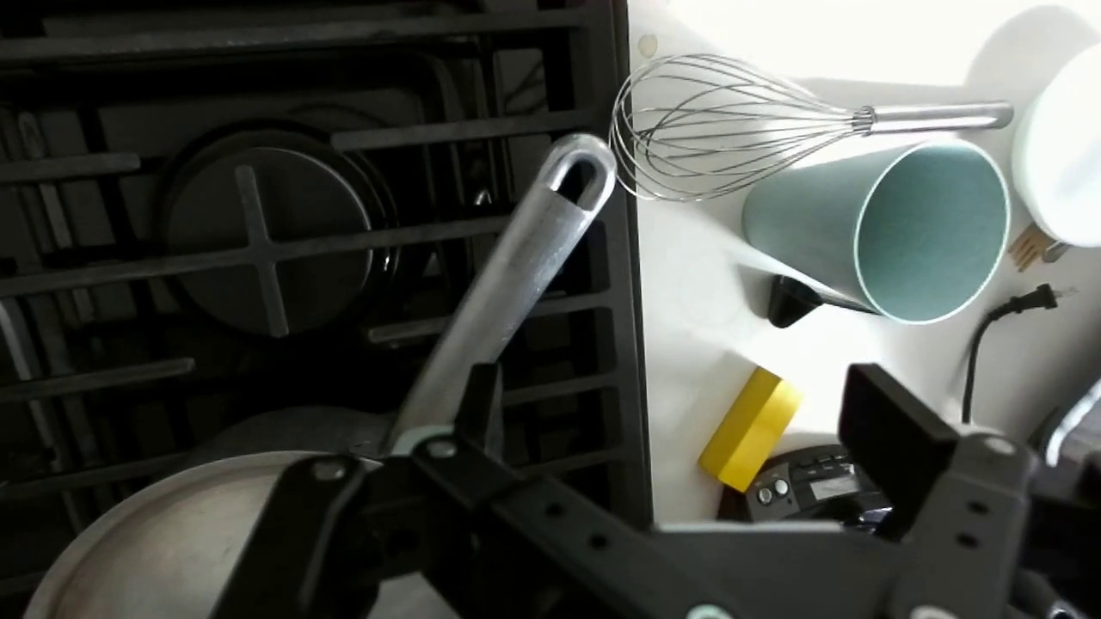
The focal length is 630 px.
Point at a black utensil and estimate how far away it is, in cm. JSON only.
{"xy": [789, 301], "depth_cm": 42.0}
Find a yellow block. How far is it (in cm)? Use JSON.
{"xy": [750, 431], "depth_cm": 42.4}
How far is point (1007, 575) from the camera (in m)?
0.078
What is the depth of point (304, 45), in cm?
30.8
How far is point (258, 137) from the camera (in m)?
0.340
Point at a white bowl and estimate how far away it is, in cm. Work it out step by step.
Pixel: (1067, 155)
Edge pixels: (1056, 76), (1056, 240)
Size in the image = 240 - 76 = 164 px
Actual size ≈ 10.8 cm
Depth = focal length * actual size / size in the image = 630 * 10.8 / 164 = 41.5 cm
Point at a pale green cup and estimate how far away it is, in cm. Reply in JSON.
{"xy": [805, 220], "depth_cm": 33.1}
